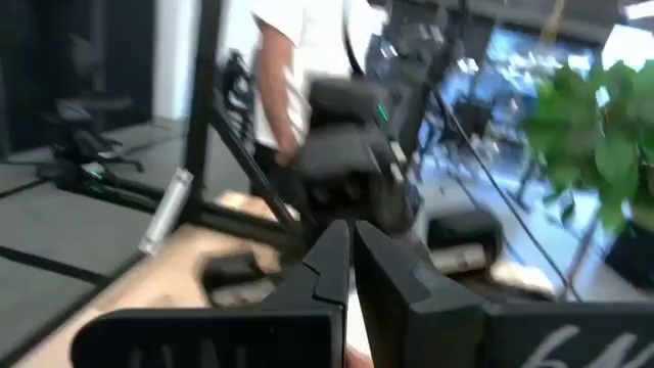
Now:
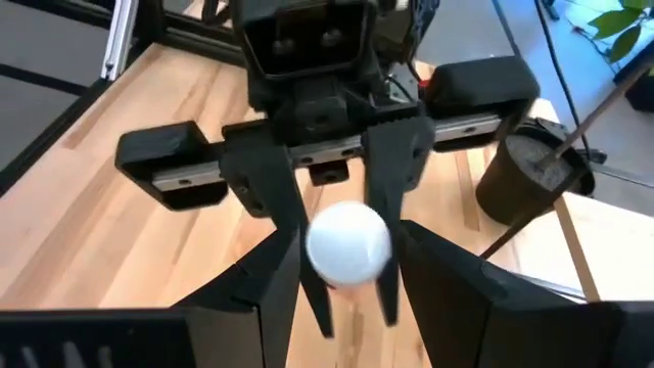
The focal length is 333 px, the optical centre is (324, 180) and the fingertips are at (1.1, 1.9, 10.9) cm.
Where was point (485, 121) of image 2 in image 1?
[473, 255]
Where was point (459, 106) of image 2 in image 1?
[449, 239]
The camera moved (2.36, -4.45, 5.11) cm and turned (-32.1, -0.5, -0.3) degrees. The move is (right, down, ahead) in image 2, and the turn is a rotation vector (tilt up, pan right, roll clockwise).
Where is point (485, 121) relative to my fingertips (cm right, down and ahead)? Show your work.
Match in image 1: (473, 255)
Lens distortion: small
Without the rotation = (473, 255) rotated by (32.1, 0.5, 0.3) degrees = (482, 63)
Shift in y = 63 - 121 = -58 px
Pixels from centre = 63 - 180 = -117 px
Depth = (focal length * move down - pixels from centre * move ahead) / shift = (333 * (-4.45) - (-117) * 5.11) / (-58) = (-1481.85 - (-597.87)) / (-58) = -883.98 / (-58) = 15.2 cm
Right of the camera = (x - centre x) * depth / focal length = (485 - 324) * 15.2 / 333 = 7.3 cm
Down from the camera = (y - centre y) * depth / focal length = (121 - 180) * 15.2 / 333 = -2.7 cm
From the fingertips = (right, down, depth) - fingertips = (7.3, -2.7, 15.2) - (1.1, 1.9, 10.9) = (6.2, -4.6, 4.3) cm
If I closed now, would that point be between the fingertips? no
